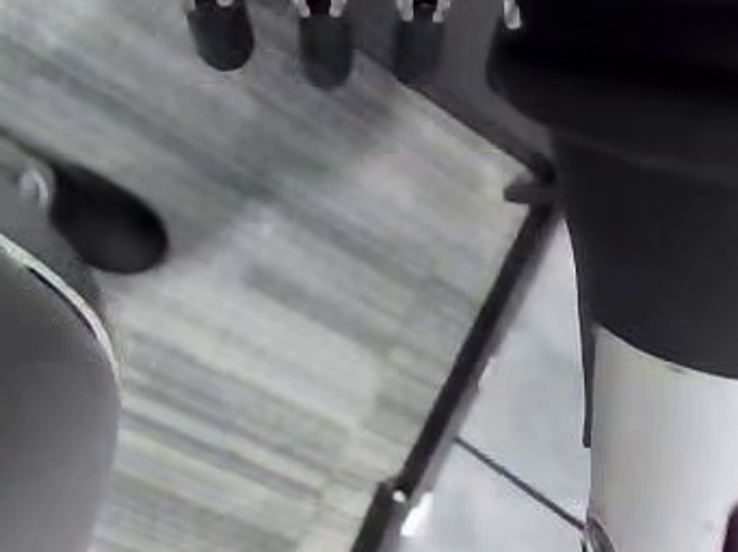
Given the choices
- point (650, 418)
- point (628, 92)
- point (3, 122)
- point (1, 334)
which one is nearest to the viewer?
point (628, 92)

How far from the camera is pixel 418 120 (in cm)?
63.9

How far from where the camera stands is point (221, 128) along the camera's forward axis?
0.579m

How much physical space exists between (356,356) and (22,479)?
0.507 m

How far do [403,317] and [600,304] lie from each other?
585 millimetres

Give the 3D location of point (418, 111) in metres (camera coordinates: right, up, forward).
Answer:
(0.050, 0.164, 0.638)

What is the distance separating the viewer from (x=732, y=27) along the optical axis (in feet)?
0.172

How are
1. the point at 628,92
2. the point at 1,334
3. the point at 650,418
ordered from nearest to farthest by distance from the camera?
1. the point at 628,92
2. the point at 650,418
3. the point at 1,334

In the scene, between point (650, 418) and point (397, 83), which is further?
point (397, 83)

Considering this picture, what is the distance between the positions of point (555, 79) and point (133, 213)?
54.4 cm

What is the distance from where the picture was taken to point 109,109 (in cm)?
54.8

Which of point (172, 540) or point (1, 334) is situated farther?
point (172, 540)

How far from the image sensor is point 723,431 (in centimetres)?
7.7

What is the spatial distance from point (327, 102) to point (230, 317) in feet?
0.715

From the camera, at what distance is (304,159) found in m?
0.607

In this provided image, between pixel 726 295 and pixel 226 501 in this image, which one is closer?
pixel 726 295

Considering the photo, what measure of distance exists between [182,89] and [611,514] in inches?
21.39

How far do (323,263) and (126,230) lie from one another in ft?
0.585

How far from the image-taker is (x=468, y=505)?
61.3 cm

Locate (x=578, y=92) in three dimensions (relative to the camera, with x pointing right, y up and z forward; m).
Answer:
(0.020, 0.018, 0.062)

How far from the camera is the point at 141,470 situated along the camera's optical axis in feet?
1.966

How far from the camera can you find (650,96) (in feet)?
0.189

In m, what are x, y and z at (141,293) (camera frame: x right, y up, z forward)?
(-0.196, -0.013, 0.579)
